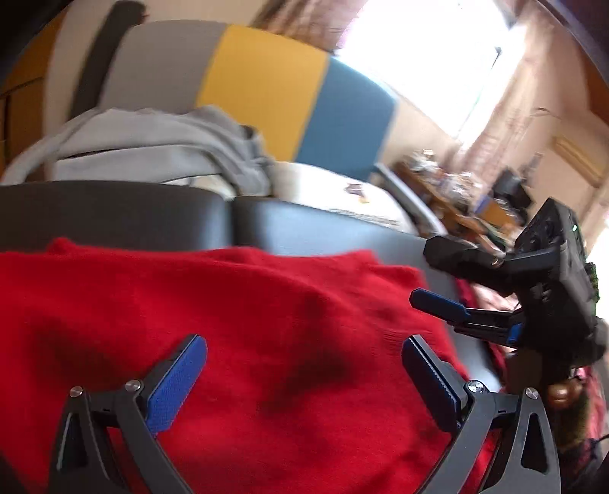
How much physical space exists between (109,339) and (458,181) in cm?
150.5

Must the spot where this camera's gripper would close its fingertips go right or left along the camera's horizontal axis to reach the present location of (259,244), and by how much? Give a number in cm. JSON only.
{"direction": "left", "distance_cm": 4.3}

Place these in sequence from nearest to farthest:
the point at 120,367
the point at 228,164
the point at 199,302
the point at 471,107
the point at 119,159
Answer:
the point at 120,367 < the point at 199,302 < the point at 119,159 < the point at 228,164 < the point at 471,107

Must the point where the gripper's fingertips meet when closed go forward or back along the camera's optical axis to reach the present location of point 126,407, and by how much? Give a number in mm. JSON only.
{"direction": "back", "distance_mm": 83}

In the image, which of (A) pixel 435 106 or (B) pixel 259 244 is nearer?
(B) pixel 259 244

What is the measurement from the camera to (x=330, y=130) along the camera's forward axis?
0.749m

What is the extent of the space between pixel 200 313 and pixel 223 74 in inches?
29.50

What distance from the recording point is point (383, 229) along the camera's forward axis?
377mm

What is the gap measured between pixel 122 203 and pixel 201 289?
0.157 meters

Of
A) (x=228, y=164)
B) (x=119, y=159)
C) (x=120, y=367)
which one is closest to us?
(x=120, y=367)

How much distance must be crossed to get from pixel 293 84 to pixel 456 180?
40.25 inches

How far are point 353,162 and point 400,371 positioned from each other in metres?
0.871

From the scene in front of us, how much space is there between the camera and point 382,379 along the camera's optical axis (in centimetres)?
14.5

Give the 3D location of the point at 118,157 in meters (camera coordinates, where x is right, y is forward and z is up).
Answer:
(-0.380, 0.330, 0.223)

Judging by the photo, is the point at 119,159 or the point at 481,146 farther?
the point at 481,146

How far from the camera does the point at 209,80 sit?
0.508 metres

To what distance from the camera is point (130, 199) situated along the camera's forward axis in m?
0.192

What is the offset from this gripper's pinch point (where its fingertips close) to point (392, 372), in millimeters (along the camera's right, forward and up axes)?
(65, 19, -44)

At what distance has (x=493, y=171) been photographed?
111.9cm

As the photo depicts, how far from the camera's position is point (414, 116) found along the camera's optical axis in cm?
105.5

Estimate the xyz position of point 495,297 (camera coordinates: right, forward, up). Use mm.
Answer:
(366, 333, -62)

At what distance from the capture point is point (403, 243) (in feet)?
1.244

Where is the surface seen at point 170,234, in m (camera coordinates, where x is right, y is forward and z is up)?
(-0.120, 0.187, 0.028)

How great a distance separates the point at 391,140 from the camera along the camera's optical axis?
3.753 ft

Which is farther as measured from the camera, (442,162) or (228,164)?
(442,162)

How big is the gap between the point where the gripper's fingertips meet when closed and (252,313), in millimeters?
32

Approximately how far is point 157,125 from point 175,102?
0.726ft
